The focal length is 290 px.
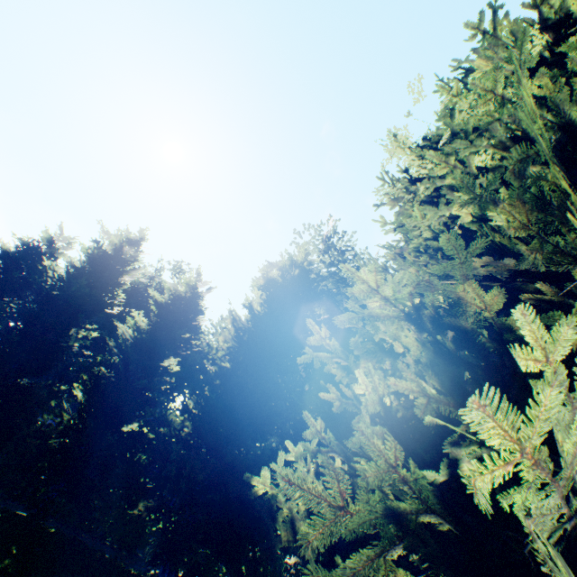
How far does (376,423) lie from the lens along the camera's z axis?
5.60m

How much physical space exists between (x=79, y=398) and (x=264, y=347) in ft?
27.7

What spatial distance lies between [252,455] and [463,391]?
333 inches

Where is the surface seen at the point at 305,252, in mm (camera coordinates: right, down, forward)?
(1023, -2185, 17703)

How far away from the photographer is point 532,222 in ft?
13.8

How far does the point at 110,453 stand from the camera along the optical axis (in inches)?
405

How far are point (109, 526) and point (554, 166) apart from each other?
679 inches

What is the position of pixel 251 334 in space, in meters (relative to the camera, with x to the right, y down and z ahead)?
(-1.84, 2.24, 14.18)

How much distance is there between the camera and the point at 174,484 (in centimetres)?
932

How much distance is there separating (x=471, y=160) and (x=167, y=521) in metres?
13.9

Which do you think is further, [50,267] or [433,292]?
[50,267]

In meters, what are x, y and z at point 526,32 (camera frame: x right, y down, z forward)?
(4.41, -4.76, 5.36)

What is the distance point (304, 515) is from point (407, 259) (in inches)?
347

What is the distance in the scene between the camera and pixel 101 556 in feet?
32.8

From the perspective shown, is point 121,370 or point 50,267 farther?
point 50,267

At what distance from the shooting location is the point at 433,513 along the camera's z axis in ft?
10.1

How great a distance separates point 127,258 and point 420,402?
1903 cm

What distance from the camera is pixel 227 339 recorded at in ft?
41.2

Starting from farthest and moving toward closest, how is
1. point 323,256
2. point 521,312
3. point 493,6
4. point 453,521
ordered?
point 323,256 > point 493,6 > point 453,521 > point 521,312

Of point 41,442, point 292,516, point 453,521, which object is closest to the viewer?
point 453,521

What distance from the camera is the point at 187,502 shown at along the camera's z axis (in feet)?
33.9

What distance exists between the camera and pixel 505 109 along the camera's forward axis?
6.14 metres

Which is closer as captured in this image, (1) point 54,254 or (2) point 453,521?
(2) point 453,521
